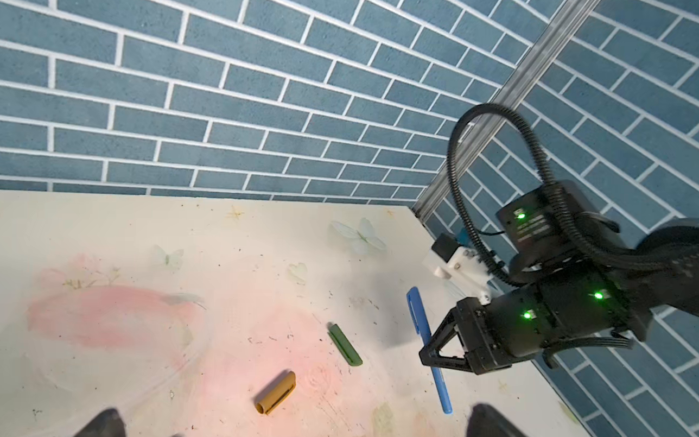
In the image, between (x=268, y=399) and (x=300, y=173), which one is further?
(x=300, y=173)

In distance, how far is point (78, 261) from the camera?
0.380 meters

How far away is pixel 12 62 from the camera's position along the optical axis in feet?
1.051

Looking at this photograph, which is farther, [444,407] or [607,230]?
[444,407]

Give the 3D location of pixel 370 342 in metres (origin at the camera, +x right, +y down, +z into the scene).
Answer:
(0.024, 0.166, 0.537)

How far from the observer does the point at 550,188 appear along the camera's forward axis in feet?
1.148

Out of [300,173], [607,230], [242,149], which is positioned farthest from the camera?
[300,173]

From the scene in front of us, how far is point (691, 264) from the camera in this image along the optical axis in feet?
0.922

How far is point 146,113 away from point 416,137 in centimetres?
50.7

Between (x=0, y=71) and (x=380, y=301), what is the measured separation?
0.562m

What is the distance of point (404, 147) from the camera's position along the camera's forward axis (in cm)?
75.8

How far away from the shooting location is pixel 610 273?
1.051 ft

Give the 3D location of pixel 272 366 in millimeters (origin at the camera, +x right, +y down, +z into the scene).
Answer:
(-94, 164, 426)

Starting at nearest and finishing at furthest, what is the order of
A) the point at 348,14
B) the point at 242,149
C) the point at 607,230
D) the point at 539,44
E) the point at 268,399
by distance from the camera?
the point at 607,230, the point at 268,399, the point at 348,14, the point at 242,149, the point at 539,44

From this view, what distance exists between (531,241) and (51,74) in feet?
1.671

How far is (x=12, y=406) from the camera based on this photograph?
0.879 ft

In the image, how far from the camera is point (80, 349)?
0.324 m

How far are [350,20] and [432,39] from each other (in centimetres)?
16.2

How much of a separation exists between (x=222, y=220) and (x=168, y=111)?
0.570 feet

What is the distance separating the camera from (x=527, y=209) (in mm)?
362

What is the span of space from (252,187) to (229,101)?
166mm

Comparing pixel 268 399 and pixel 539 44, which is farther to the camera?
pixel 539 44

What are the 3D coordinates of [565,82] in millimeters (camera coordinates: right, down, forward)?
(382, -231, 730)
